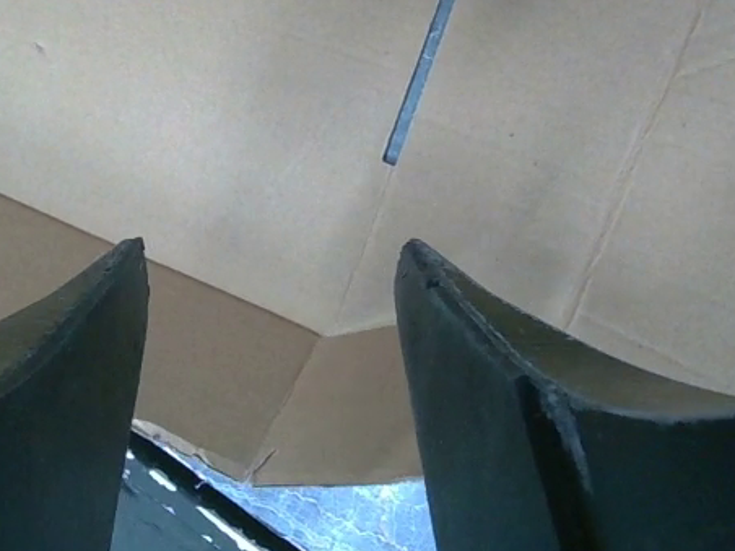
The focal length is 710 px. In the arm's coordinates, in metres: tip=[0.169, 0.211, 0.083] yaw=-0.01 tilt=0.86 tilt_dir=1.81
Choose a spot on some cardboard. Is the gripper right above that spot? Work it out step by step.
Cardboard: at (680, 163)
Going straight down, the gripper lands at: (340, 213)
Error right in the image ≈ 0.096 m
Error up in the image ≈ 0.017 m
Image right, in the arm's axes = (cos(yaw), sin(yaw)) = (cos(-0.01), sin(-0.01)) = (1.000, -0.010)
Image up, in the arm's axes = (-sin(yaw), cos(yaw)) = (0.010, 1.000)
Move = error right × image right + error up × image up = 0.096 × (1.000, -0.010) + 0.017 × (0.010, 1.000) = (0.096, 0.016) m
New position = tip + move = (0.169, 0.211) + (0.096, 0.016) = (0.265, 0.227) m
Length of the move = √(0.096² + 0.016²) = 0.097 m
Lined up (within 0.02 m)? 0.097 ≥ 0.02, so no
